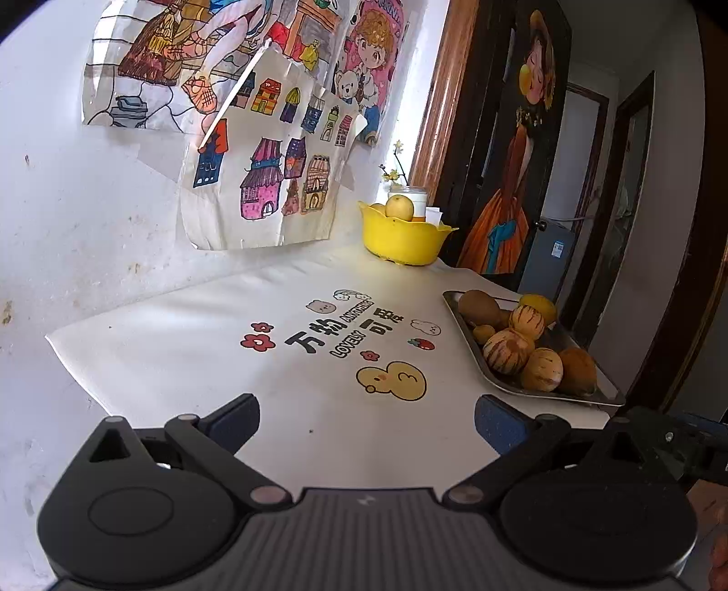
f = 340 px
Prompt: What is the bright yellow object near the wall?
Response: A scalloped bowl or basket

Prompt: Say the depth of the spot at 163,267. Report lengths in cm. Format: JSON
Response: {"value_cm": 31.6}

Prompt: How far does the camera sit from the printed duck located at 391,379 in cm? Format: JSON
Response: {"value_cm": 29.2}

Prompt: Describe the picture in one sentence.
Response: An open black gripper faces a table with a white printed cover, holding a metal tray of round brown and yellow fruit-like items and a yellow container, beside a wall hung with colourful drawings.

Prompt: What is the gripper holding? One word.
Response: Nothing

Prompt: The spot at 240,74 is how far from the camera in cm? Format: JSON
Response: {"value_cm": 29.0}

